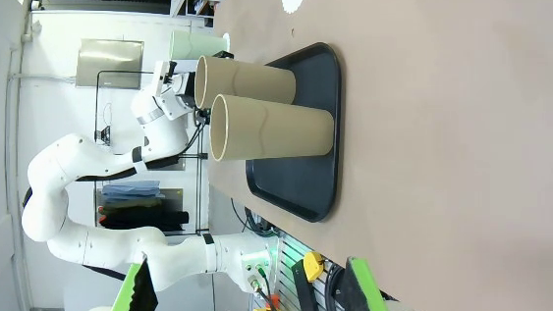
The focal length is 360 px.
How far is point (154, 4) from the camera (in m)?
4.324
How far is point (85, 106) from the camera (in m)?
4.061
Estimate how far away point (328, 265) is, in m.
0.739
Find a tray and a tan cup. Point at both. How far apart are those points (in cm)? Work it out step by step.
Tray: pixel (301, 184), depth ~ 57.2 cm
Tan cup: pixel (217, 76), depth ~ 55.3 cm
Difference across the image ~ 21.9 cm
Depth difference = 57.2 - 55.3 = 1.9 cm
Total distance = sqrt(difference across the image**2 + depth difference**2) = sqrt(21.9**2 + 1.9**2) = 22.0 cm
